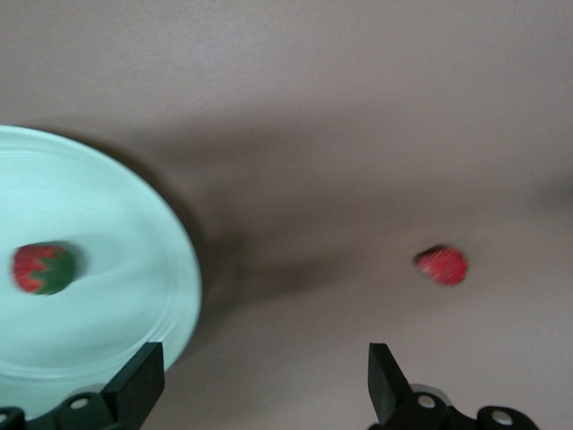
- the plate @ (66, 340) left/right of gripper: left
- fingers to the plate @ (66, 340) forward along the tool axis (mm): 75
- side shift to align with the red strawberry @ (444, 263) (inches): 5.2 right
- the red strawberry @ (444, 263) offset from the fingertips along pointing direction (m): 0.112
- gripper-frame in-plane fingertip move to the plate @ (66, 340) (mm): 146 left, 30 down
